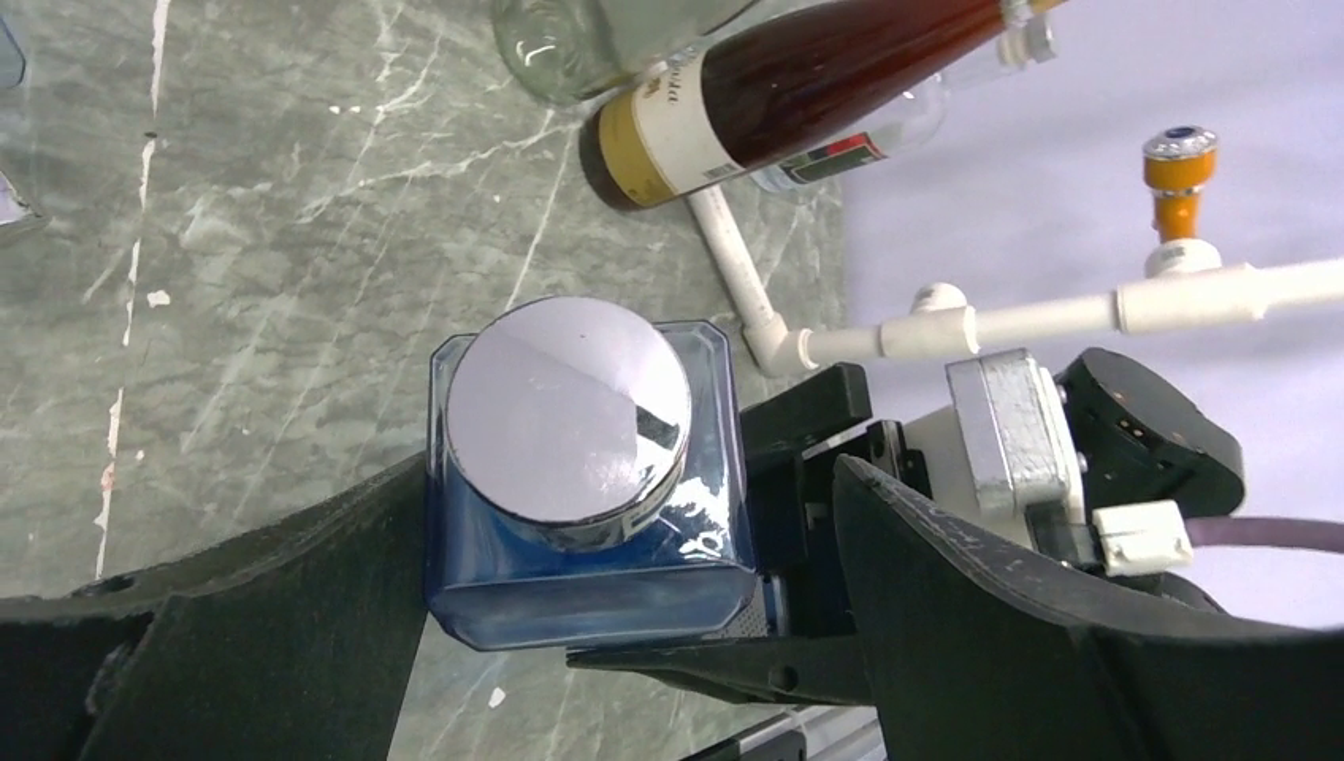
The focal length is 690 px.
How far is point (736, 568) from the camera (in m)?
0.121
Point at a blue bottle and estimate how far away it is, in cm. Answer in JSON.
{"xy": [599, 531], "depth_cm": 10.4}
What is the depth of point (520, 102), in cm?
41.2
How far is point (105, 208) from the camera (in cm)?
25.4
